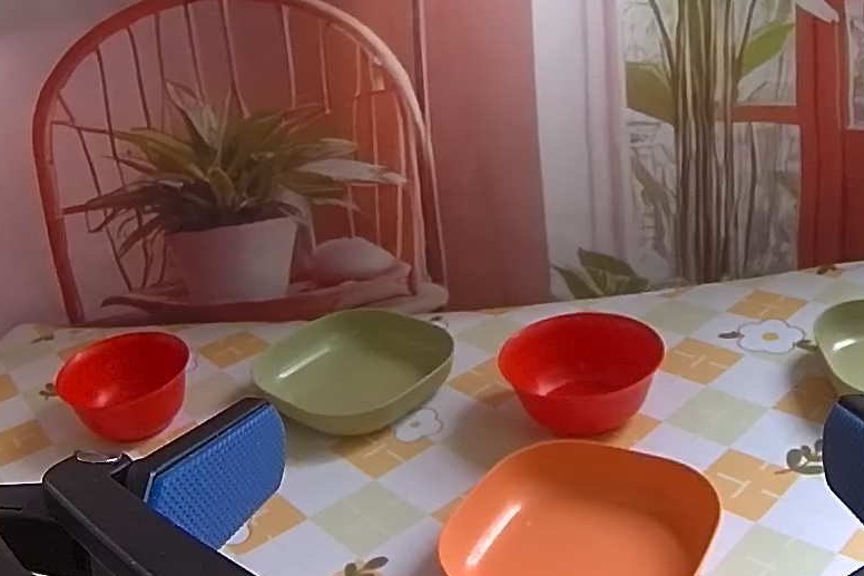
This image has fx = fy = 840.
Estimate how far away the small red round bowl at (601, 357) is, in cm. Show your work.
Real size ≈ 11.1 cm
Opposite edges: (501, 374), (654, 374)
Size in the image = 654 - 501 = 153 px
Depth = focal length · real size / size in the image = 840 · 11.1 / 153 = 60.9 cm
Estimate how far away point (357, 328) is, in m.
0.70
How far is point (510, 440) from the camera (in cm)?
57.8
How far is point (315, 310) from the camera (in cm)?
86.4
